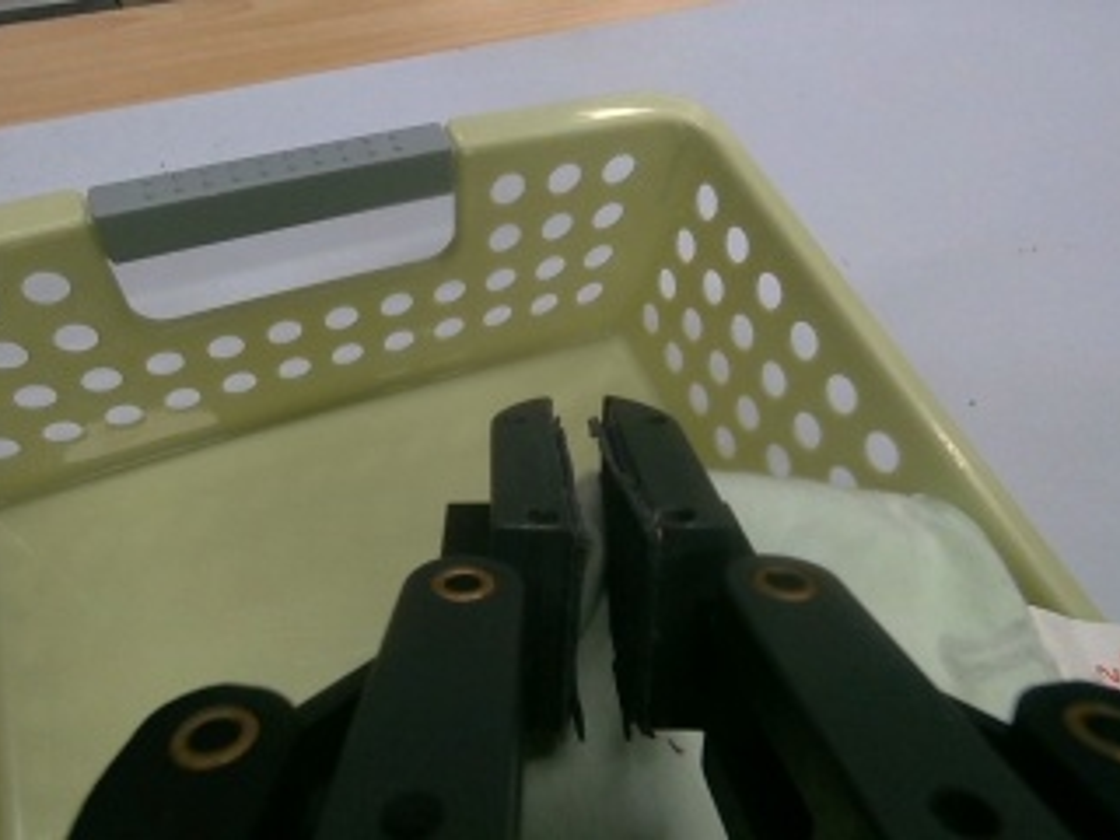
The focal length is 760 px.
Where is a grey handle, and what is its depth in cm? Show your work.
Position in the image: (187, 208)
Endpoints: (100, 226), (450, 156)
Span in pixels = √((450 − 100)² + (226 − 156)²) = 357 px
True span ≈ 7.5 cm
Depth = focal length × true span / span in pixels = 760 × 7.5 / 357 = 16.0 cm
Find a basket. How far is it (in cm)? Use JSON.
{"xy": [99, 502], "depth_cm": 20.5}
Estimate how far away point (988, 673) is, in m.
0.103
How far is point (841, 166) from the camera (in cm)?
30.6
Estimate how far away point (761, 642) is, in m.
0.064
